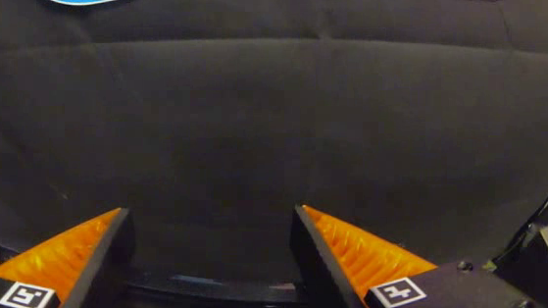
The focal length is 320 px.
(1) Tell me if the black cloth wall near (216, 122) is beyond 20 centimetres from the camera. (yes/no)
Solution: yes
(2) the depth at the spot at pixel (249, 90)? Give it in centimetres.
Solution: 42.2 centimetres
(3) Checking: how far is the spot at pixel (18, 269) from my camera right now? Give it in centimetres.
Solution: 8.1 centimetres
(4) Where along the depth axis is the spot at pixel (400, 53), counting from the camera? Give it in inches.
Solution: 15.6 inches
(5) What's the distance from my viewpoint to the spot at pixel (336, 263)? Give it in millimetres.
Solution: 114 millimetres
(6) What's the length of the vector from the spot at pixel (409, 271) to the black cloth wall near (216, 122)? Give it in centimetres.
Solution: 38.4 centimetres
